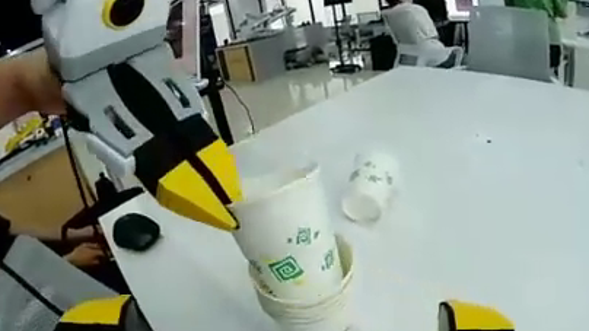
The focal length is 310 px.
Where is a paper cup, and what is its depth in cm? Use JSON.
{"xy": [285, 236], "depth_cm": 16.1}
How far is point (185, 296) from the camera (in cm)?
31.9
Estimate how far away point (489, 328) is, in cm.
6.8
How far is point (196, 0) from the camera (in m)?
0.634
